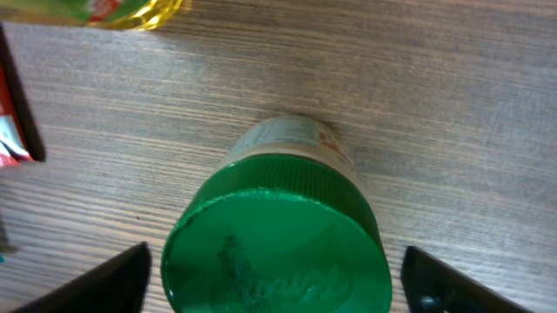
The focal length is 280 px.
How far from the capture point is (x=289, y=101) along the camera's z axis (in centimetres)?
14.4

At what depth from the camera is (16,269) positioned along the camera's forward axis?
215 millimetres

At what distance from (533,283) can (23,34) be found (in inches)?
12.46

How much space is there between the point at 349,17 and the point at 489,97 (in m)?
0.076

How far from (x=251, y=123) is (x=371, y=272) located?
98 millimetres

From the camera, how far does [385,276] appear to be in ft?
0.239

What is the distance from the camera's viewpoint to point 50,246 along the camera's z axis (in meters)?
0.201

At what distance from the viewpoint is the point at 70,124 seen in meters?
0.164

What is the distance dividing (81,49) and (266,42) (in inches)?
3.90

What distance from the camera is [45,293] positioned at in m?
0.221

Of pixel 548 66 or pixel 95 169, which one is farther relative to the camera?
pixel 95 169

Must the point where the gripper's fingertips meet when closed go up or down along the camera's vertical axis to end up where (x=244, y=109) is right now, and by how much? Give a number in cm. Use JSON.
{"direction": "up", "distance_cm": 5.9}

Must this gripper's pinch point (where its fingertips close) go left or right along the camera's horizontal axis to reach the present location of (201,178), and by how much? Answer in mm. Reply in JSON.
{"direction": "left", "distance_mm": 43}

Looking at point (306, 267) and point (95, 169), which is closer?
point (306, 267)

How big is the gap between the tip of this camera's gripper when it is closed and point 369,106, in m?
0.088

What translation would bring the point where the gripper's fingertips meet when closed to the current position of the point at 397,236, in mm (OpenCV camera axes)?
(71, 12, 69)

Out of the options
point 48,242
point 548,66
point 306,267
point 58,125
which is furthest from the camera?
point 48,242

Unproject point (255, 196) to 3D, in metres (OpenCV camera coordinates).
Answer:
(-0.005, 0.010, 0.068)

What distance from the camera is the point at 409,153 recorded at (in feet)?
0.476

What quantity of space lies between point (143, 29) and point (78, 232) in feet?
0.478

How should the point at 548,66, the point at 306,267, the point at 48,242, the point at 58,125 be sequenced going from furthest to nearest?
the point at 48,242
the point at 58,125
the point at 548,66
the point at 306,267

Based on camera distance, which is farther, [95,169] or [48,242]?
[48,242]

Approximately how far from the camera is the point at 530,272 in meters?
0.161

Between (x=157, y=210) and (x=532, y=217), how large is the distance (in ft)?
0.700

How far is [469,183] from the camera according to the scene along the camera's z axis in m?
0.147

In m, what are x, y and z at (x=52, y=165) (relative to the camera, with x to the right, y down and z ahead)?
(-0.141, 0.006, 0.176)

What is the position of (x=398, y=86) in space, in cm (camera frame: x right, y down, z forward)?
(5.9, -3.3, 13.5)
